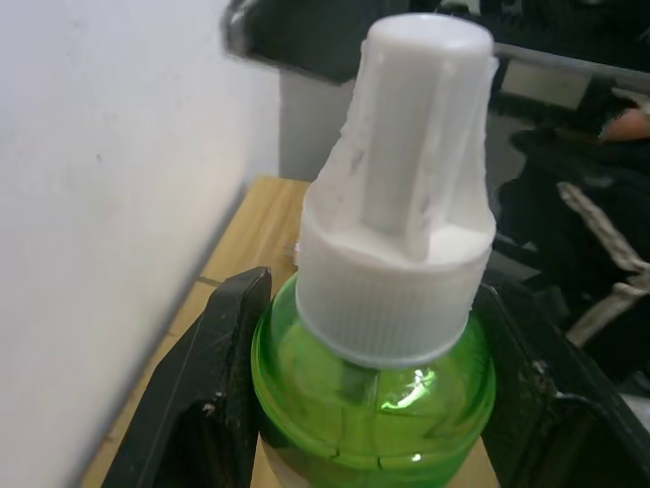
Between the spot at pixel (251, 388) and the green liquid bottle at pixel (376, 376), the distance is 0.02 m.
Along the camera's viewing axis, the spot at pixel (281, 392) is 0.06 m out.
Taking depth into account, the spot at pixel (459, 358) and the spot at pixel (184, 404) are 0.04 m apart.
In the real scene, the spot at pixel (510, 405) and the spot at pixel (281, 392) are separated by 0.04 m, point to point.
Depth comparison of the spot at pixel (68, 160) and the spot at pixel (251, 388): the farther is the spot at pixel (68, 160).
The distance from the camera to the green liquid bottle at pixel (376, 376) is 0.06 m.
